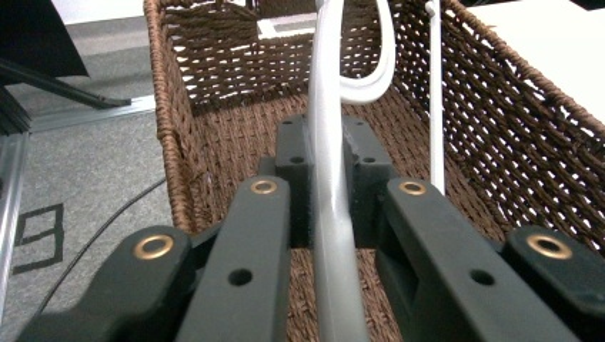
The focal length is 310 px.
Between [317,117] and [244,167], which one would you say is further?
[244,167]

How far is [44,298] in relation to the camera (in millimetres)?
829

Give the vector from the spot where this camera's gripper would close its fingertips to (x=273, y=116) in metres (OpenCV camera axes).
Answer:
(-0.037, -0.056, 0.231)

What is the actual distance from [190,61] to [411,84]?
0.802 ft

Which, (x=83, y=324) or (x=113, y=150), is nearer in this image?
(x=83, y=324)

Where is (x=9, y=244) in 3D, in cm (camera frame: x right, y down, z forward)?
(-88.0, 22.0, 92.4)

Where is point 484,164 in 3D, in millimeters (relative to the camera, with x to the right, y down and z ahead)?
(170, -6, 288)

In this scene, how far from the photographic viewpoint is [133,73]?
1.387 m

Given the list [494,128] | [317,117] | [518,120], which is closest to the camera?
[317,117]

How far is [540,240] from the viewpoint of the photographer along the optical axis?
65 mm

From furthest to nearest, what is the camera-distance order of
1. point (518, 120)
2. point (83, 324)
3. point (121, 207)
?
1. point (121, 207)
2. point (518, 120)
3. point (83, 324)

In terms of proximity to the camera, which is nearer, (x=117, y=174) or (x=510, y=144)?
(x=510, y=144)

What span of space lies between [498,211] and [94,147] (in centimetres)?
130.5

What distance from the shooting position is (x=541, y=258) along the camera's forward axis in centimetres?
6.0

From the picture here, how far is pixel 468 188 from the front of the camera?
0.302 metres

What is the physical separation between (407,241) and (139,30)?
1.892 m

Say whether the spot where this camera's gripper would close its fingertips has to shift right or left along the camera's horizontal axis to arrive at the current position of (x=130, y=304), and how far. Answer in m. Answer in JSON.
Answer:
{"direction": "left", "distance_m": 0.033}

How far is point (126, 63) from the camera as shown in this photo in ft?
4.677

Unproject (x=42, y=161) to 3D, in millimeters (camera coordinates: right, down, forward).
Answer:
(-932, -34, 1098)

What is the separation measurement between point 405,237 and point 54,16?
1.382m

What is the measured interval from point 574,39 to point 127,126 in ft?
4.440

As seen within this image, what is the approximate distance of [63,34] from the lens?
42.26 inches

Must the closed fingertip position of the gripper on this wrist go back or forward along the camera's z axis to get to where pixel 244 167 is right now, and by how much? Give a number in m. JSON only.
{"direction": "forward", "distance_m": 0.187}

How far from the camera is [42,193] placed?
102.9 centimetres

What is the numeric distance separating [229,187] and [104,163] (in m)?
1.062

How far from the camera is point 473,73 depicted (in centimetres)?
27.7

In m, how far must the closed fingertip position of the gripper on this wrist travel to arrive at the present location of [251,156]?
0.204
